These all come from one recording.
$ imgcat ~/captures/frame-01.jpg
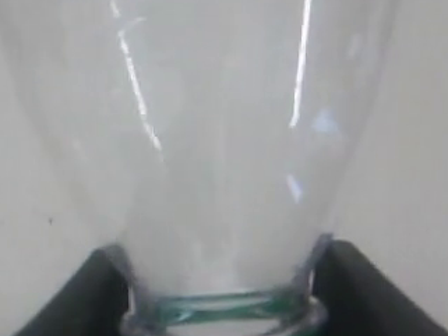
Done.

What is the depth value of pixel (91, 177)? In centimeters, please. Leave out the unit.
24.6
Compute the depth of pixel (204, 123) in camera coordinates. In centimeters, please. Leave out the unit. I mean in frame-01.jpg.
24.2
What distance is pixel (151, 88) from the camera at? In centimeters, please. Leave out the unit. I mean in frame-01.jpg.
24.3
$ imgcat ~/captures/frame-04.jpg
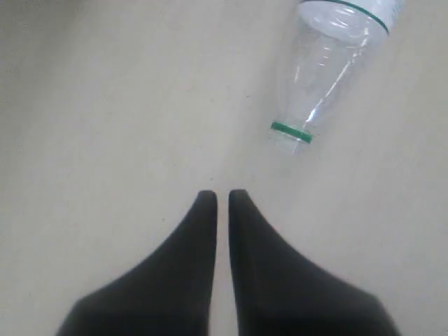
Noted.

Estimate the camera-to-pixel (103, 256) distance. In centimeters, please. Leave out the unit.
29.7
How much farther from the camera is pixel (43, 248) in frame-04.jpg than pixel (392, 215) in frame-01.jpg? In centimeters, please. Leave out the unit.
6.2
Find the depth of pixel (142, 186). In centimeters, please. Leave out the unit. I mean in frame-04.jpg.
29.5
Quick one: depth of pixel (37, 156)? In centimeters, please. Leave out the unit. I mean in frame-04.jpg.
30.6
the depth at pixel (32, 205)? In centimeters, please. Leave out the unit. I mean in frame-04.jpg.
30.6
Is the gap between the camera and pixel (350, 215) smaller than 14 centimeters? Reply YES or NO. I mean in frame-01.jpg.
NO.
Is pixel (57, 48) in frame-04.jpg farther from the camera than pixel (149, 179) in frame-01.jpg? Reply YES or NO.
YES.
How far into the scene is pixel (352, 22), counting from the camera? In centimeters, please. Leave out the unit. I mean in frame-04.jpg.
27.7
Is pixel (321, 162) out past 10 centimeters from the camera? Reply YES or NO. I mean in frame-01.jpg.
YES.
